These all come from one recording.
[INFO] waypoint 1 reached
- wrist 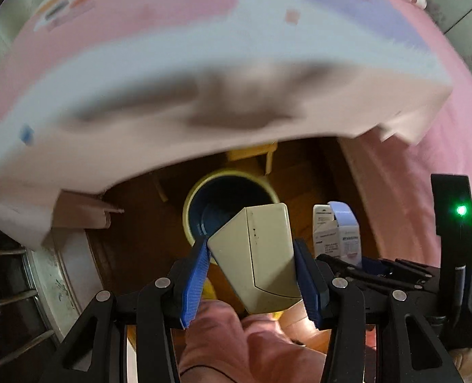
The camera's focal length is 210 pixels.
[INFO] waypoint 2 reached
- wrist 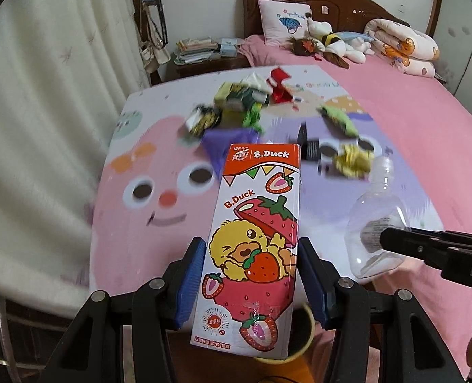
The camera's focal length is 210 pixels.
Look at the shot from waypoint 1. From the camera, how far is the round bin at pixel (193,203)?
531 mm
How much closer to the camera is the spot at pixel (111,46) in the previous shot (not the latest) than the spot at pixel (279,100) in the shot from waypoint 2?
376 mm
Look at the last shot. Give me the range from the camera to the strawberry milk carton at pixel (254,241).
109 mm
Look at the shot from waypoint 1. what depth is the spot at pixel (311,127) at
201 mm
